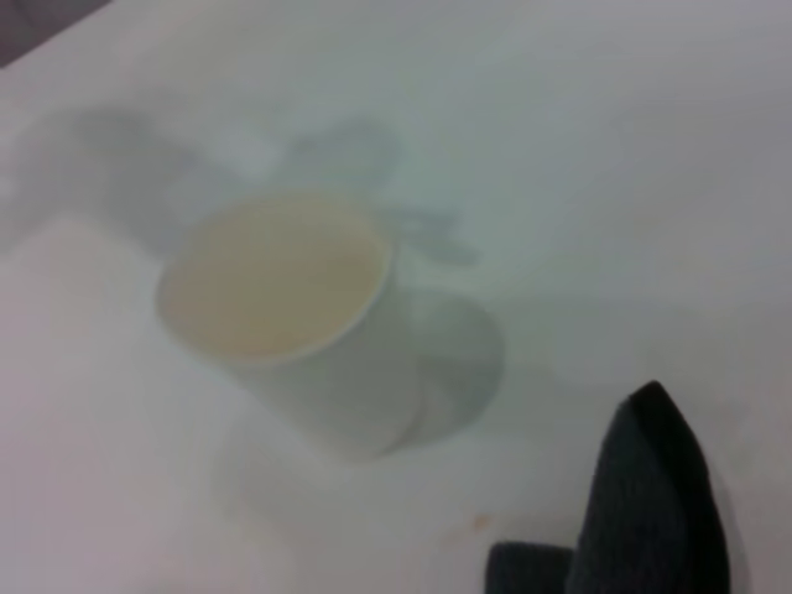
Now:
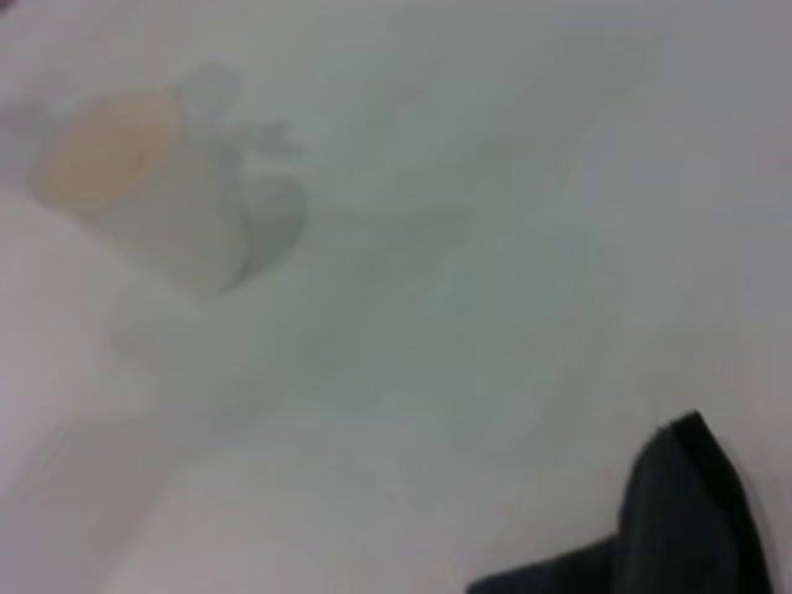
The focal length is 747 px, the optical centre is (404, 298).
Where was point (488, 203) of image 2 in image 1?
[770, 419]
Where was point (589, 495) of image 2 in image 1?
out of view
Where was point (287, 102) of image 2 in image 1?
[460, 194]
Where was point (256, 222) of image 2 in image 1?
[415, 362]
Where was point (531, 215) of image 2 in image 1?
out of view
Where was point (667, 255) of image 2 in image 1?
out of view
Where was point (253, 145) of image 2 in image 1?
[411, 246]
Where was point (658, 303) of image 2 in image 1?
out of view
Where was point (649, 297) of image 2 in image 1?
out of view
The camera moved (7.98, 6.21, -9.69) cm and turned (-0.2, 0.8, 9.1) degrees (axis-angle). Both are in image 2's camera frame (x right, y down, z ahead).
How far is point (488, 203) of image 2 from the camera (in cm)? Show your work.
Match in image 1: (770, 419)
Lens distortion: small
With the camera's turn undone = (770, 419) rotated by (0.2, -0.8, -9.1) degrees = (771, 357)
Disparity in x = 771 − 488 = 283 px
Pixels from centre = 771 − 404 = 367 px
Depth = (focal length × move right − pixels from centre × move ahead) / disparity = (747 × 7.98 − 367 × (-9.69)) / 283 = (5961.06 − (-3556.23)) / 283 = 9517.29 / 283 = 33.6 cm
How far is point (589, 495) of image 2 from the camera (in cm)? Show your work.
Match in image 1: out of view, so can't triangulate
Depth by eye ≈ 25.2 cm
